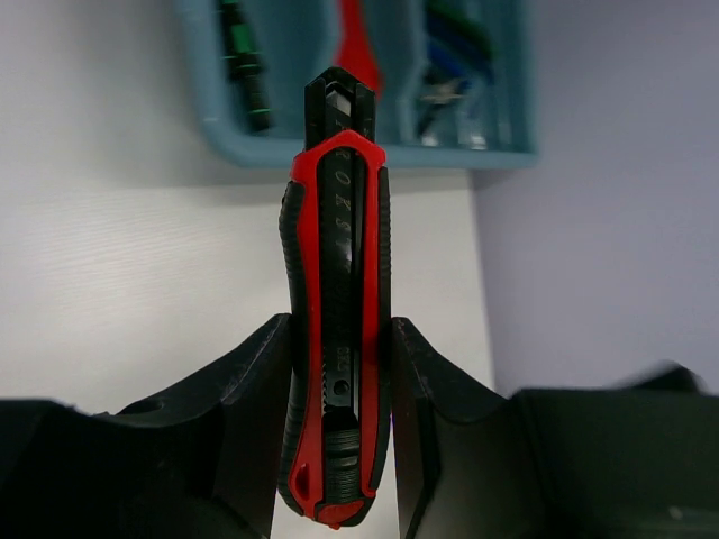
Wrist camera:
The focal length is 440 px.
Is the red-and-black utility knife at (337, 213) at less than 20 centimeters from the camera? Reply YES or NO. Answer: YES
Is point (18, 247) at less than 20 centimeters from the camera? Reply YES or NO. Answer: NO
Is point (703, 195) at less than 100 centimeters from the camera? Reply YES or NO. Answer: YES
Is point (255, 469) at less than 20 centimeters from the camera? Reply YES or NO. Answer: YES
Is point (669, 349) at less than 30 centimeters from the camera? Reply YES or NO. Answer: NO
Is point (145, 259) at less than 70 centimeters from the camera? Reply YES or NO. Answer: YES
